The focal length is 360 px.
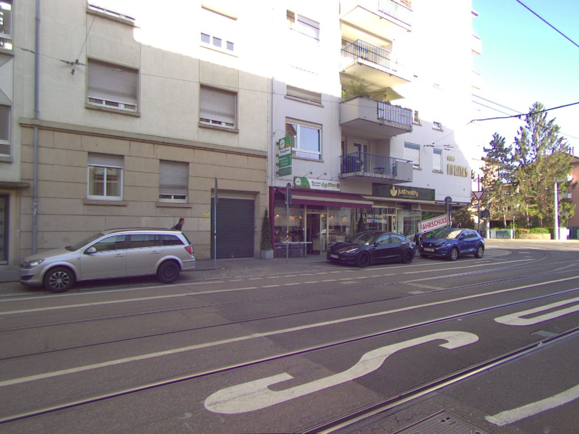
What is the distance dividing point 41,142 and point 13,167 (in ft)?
3.72

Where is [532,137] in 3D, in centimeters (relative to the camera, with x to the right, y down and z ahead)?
(3670, -1149, 5473)

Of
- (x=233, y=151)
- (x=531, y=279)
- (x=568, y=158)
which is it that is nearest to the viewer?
(x=531, y=279)

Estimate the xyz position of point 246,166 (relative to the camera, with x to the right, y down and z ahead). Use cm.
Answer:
(-196, -220, 1605)

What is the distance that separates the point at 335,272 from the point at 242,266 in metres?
3.55

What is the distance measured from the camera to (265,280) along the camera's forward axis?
10108 millimetres

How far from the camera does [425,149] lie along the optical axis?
2366 centimetres

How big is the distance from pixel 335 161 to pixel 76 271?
13.5 metres

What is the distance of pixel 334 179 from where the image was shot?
62.4 feet

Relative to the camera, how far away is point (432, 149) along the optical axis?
24.2m

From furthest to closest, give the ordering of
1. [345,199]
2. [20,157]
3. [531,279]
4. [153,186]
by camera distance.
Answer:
1. [345,199]
2. [153,186]
3. [20,157]
4. [531,279]

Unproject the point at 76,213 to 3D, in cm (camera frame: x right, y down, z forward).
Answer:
(-740, -13, 1224)

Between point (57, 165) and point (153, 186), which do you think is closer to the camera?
point (57, 165)

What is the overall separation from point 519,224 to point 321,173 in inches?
2443

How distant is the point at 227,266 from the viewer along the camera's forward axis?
12900mm

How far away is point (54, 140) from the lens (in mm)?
11906

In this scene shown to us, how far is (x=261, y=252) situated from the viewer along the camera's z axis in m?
16.2

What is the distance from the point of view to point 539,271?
1164cm

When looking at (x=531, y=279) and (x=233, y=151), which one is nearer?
(x=531, y=279)

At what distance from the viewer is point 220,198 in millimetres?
15681

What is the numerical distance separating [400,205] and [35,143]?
20.2m

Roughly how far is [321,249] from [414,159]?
30.4 feet

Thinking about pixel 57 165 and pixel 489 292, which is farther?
pixel 57 165
